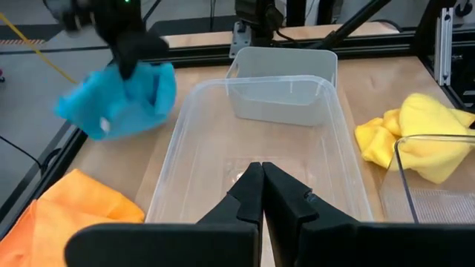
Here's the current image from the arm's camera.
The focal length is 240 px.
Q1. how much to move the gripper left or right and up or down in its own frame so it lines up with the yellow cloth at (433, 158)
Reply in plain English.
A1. Shift 251 mm to the right and 83 mm down.

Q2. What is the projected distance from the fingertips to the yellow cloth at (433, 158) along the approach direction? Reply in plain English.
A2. About 197 mm.

